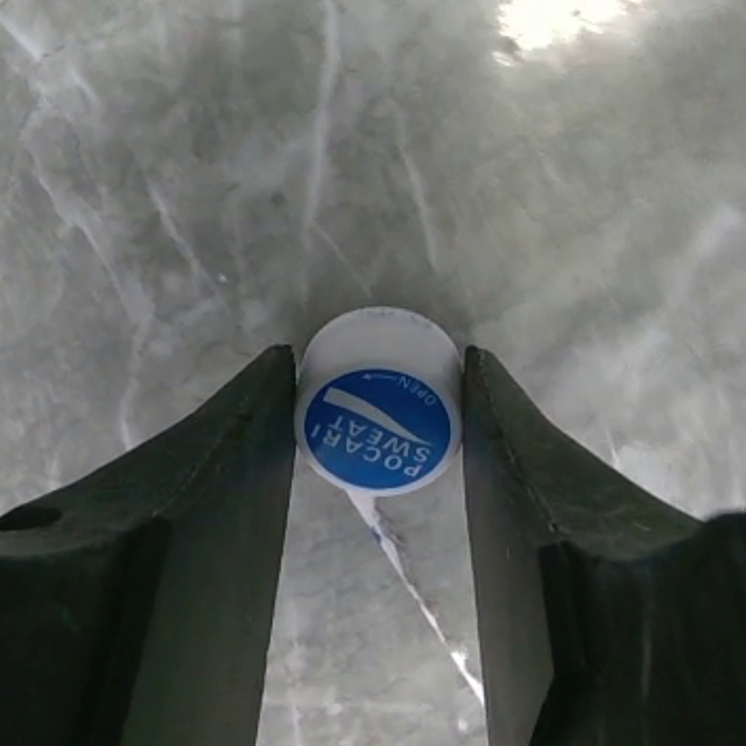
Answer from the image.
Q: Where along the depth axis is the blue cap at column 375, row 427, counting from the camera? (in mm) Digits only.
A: 137
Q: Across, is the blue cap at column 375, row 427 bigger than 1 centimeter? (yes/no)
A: Yes
